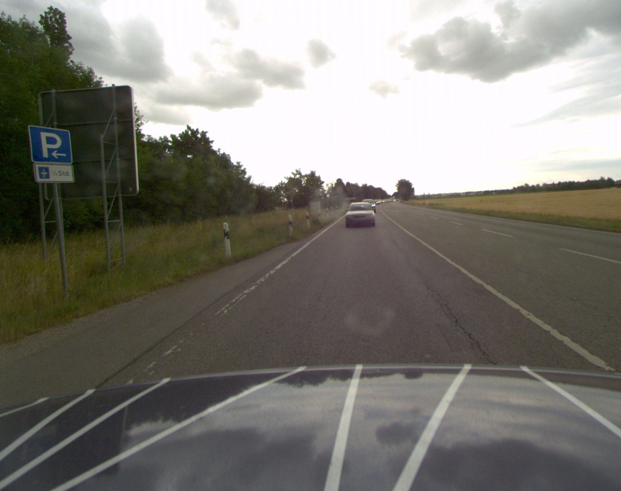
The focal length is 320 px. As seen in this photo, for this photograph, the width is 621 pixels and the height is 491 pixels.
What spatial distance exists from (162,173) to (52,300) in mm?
18658

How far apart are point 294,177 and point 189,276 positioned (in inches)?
2657

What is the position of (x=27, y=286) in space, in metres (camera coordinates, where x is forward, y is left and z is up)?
(6.92, 5.07, -0.68)

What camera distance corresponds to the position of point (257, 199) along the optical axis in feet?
123

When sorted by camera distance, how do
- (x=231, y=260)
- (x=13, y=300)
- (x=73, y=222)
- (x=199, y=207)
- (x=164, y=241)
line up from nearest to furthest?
(x=13, y=300) → (x=231, y=260) → (x=164, y=241) → (x=73, y=222) → (x=199, y=207)

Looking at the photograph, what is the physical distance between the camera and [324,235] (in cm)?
1585

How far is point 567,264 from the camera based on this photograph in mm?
6870

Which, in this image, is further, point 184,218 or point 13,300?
point 184,218

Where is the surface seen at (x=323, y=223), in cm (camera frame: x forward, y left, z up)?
(2290, -105, 160)

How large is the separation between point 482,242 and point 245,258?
7.98 meters

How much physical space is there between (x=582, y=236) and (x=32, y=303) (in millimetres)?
15815

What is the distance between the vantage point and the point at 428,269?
23.9 ft

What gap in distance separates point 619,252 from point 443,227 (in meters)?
9.04

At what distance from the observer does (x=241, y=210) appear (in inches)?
1384

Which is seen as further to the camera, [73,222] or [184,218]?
[184,218]

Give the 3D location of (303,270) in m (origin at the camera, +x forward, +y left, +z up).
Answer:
(8.21, 0.10, -0.58)

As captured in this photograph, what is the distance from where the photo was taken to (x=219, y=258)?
32.7 feet

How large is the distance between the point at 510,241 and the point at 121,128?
1251cm

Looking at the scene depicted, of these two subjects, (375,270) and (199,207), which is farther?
(199,207)

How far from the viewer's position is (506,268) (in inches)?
269

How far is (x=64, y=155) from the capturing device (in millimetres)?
6282

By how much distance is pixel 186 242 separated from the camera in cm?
1485

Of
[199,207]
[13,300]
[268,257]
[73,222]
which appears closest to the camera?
[13,300]
